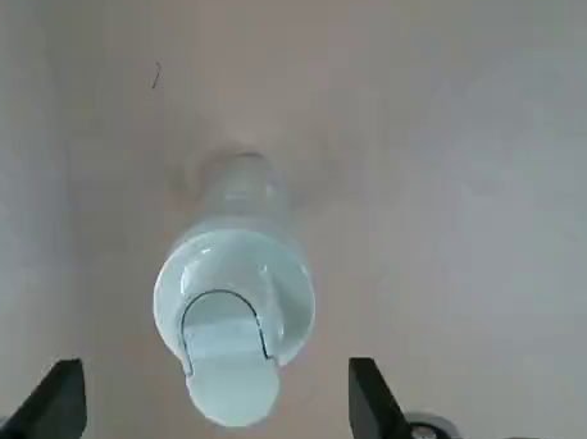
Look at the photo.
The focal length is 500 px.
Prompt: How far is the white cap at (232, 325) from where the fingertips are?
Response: Approx. 1.6 centimetres

